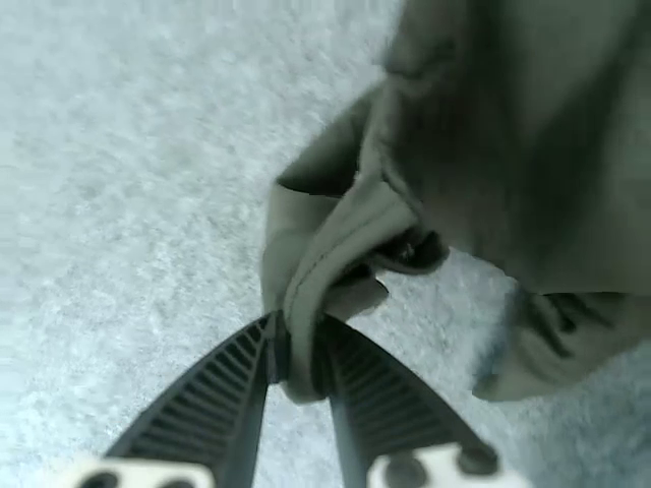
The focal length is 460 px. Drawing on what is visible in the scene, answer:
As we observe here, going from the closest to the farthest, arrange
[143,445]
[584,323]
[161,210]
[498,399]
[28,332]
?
1. [143,445]
2. [584,323]
3. [498,399]
4. [161,210]
5. [28,332]

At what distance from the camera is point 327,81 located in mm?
266

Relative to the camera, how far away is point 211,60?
0.29m

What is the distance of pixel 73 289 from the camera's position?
0.33 m

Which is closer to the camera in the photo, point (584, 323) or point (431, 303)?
point (584, 323)

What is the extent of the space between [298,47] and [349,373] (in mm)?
223

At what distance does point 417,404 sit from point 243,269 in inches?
8.02

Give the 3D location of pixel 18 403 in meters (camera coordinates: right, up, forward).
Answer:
(-0.228, -0.118, 0.343)

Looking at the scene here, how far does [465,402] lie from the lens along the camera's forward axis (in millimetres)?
243

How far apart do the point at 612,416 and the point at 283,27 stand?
0.27 meters

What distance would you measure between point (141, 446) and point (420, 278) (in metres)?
0.19

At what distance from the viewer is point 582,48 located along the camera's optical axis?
173 millimetres

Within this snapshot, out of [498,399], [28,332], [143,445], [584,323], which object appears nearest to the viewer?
[143,445]

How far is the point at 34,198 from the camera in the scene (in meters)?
0.34

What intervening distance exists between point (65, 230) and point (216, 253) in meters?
0.12

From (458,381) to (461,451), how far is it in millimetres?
177

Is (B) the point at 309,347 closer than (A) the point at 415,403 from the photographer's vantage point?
No

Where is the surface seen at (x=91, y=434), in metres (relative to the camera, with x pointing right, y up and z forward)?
(-0.162, -0.132, 0.322)

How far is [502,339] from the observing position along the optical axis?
0.24 metres

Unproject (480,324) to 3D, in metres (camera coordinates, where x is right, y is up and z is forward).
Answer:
(0.082, -0.042, 0.241)

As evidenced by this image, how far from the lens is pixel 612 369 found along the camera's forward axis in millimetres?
222

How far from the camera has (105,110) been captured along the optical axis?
316 mm

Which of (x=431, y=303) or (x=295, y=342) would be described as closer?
(x=295, y=342)
